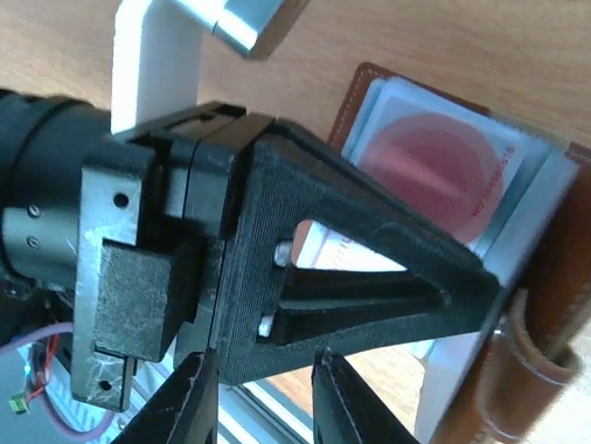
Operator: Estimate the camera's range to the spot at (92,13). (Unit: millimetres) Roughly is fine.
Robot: 310 mm.
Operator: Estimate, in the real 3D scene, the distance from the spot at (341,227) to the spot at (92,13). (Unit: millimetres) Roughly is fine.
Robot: 290 mm.
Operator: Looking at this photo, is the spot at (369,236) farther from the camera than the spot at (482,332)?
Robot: No.
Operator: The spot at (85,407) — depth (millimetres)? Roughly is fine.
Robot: 355 mm.
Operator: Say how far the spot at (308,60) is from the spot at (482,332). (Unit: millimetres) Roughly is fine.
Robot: 142 mm.
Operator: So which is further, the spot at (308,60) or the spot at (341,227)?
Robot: The spot at (308,60).
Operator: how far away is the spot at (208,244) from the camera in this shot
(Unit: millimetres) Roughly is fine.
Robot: 110 mm.
